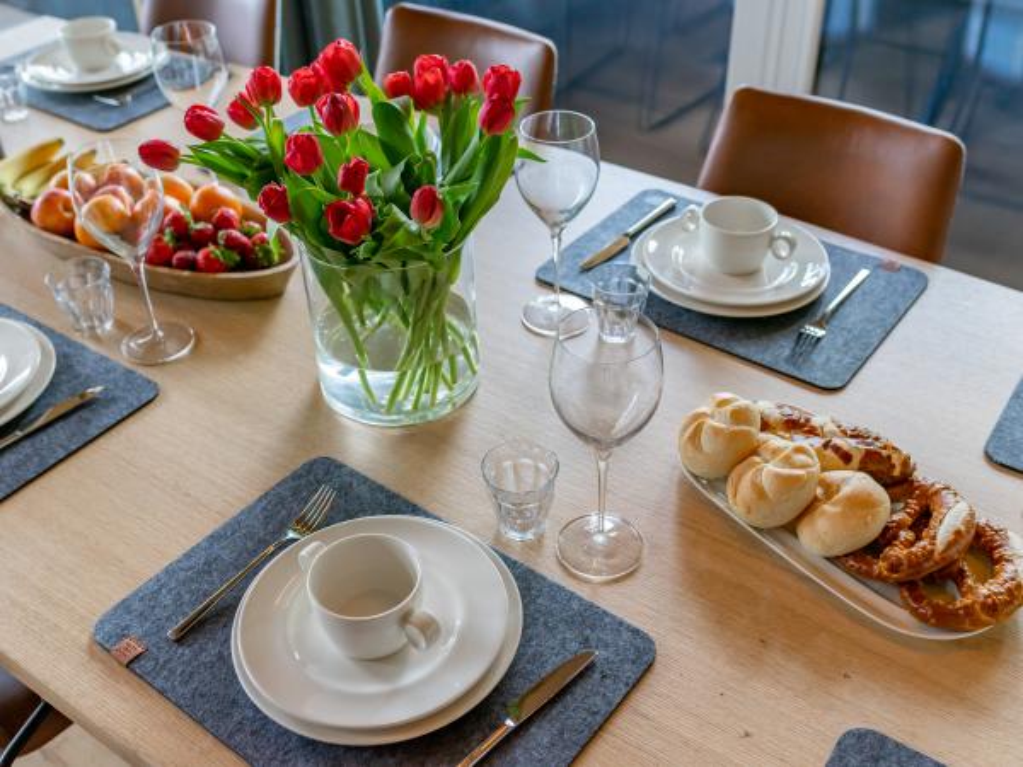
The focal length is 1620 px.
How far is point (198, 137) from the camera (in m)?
1.59
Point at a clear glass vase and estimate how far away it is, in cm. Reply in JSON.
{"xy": [394, 336], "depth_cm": 169.9}
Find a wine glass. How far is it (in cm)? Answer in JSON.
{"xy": [602, 425], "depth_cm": 148.7}
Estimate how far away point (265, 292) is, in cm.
194.3
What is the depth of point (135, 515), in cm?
162.3
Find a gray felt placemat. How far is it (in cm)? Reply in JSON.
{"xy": [780, 329], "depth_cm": 183.9}
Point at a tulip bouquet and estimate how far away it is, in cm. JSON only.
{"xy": [372, 207], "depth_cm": 156.4}
